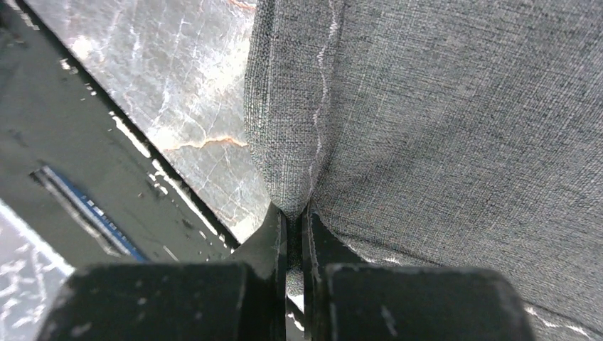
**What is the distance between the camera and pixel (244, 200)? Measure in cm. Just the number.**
16.4

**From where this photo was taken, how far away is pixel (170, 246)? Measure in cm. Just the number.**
18.7

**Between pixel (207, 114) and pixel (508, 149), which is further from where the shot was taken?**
pixel (207, 114)

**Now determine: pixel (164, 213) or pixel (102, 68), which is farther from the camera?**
pixel (164, 213)

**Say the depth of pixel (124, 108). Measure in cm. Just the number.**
15.9

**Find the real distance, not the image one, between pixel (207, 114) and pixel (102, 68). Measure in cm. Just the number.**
5.9

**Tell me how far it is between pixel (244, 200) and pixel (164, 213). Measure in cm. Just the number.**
5.2

